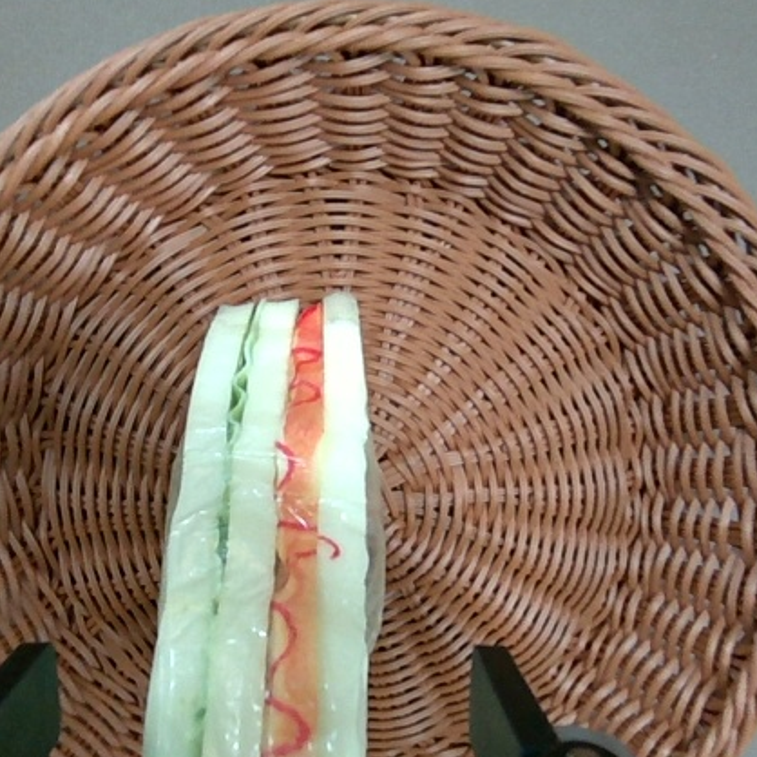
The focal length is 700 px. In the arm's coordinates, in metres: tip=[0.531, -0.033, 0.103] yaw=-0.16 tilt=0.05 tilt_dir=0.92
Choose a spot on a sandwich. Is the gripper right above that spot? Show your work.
Sandwich: pixel (274, 567)
Going straight down, the gripper lands at: (269, 656)
Error right in the picture ≈ 0.001 m
Error up in the picture ≈ 0.018 m
Picture right, in the arm's axes = (cos(yaw), sin(yaw)) = (cos(-0.16), sin(-0.16)) = (0.987, -0.159)
Picture up, in the arm's axes = (-sin(yaw), cos(yaw)) = (0.159, 0.987)
Move = error right * picture right + error up * picture up = 0.001 * (0.987, -0.159) + 0.018 * (0.159, 0.987) = (0.004, 0.018) m
Target = tip + move = (0.531, -0.033) + (0.004, 0.018) = (0.535, -0.015) m
Length of the move = sqrt(0.004^2 + 0.018^2) = 0.018 m
Lined up (within 0.02 m)? 0.018 < 0.02, so yes
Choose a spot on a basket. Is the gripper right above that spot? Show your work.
Basket: pixel (607, 404)
Going straight down, the gripper lands at: (269, 656)
Error right in the picture ≈ 0.116 m
Error up in the picture ≈ 0.050 m
Picture right, in the arm's axes = (cos(yaw), sin(yaw)) = (cos(-0.16), sin(-0.16)) = (0.987, -0.159)
Picture up, in the arm's axes = (-sin(yaw), cos(yaw)) = (0.159, 0.987)
Move = error right * picture right + error up * picture up = 0.116 * (0.987, -0.159) + 0.050 * (0.159, 0.987) = (0.122, 0.031) m
Target = tip + move = (0.531, -0.033) + (0.122, 0.031) = (0.653, -0.002) m
Length of the move = sqrt(0.122^2 + 0.031^2) = 0.126 m
Lined up (within 0.02 m)? 0.126 >= 0.02, so no
